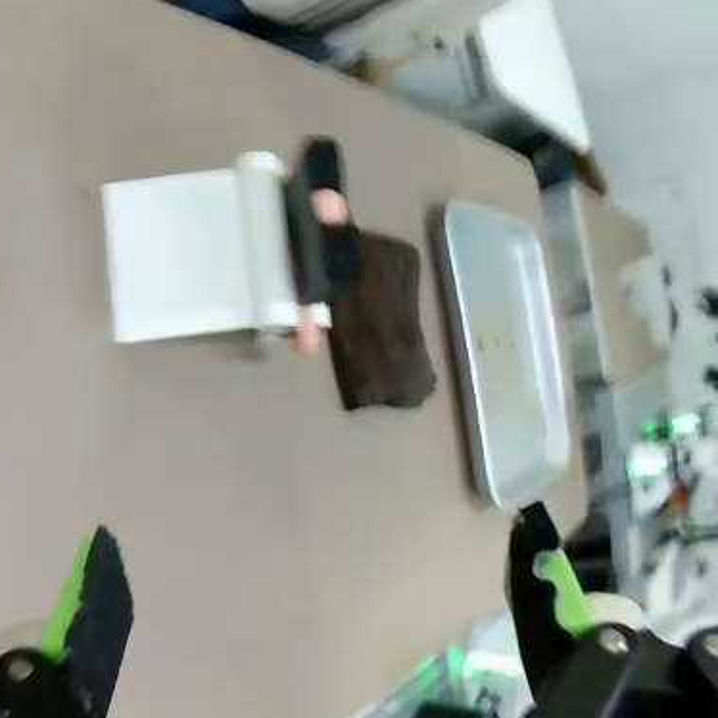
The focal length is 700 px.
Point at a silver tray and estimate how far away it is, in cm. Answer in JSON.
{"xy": [490, 254], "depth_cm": 87.3}
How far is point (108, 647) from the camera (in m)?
0.116
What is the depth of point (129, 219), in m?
0.428
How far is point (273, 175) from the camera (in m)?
0.419
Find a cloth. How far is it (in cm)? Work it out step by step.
Pixel: (379, 350)
Edge pixels: (364, 232), (388, 406)
Apparent size = sqrt((388 - 364)**2 + (406 - 232)**2) = 176 px
Physical size ~ 15.8 cm
Distance from the camera = focal length * physical size / apparent size = 700 * 15.8 / 176 = 62.8 cm
